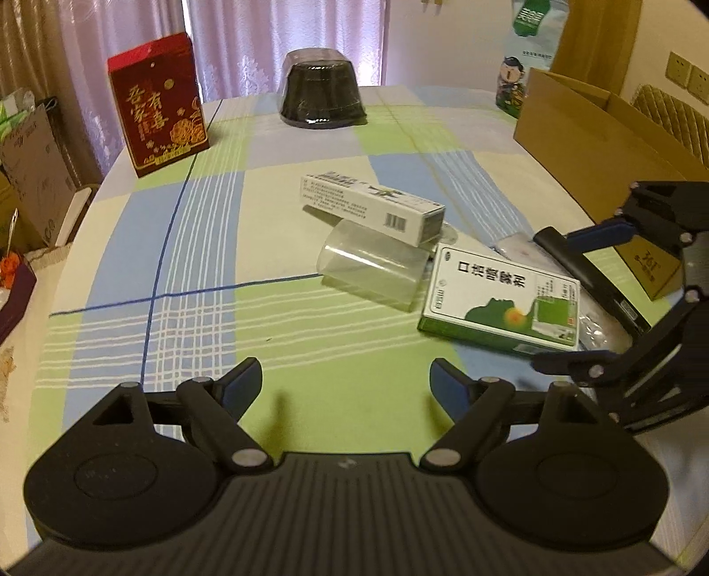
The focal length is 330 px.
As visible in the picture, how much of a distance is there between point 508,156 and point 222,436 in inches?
18.63

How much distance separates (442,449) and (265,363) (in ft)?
0.530

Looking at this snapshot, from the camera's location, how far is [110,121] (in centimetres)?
104.4

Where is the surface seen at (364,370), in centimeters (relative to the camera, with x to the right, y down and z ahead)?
(1.1, 5.6, 20.5)

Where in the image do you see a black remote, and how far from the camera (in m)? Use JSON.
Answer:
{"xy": [590, 275], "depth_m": 0.248}

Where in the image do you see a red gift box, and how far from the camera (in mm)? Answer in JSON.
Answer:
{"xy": [157, 102], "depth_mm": 298}

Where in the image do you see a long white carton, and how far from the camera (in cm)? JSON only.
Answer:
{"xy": [372, 208], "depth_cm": 24.8}

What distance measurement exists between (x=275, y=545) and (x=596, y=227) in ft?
0.783

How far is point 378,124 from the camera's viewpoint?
439mm

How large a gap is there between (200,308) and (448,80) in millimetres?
960

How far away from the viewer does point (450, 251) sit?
218mm

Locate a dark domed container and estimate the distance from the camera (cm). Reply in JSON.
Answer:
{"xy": [321, 91], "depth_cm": 39.6}

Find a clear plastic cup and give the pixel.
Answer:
(372, 277)

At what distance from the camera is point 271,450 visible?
16.9 cm

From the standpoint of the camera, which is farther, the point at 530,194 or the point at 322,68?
the point at 322,68

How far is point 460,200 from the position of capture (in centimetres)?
32.4

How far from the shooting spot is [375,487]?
0.171 ft

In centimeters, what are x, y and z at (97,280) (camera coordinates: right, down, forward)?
(-23.2, -0.2, 24.4)

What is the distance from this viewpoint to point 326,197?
10.82 inches

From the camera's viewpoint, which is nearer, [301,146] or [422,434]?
[422,434]

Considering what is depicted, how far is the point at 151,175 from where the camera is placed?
1.144ft

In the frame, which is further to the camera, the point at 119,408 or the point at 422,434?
the point at 422,434

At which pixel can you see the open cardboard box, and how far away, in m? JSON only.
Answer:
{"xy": [590, 120], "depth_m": 0.278}
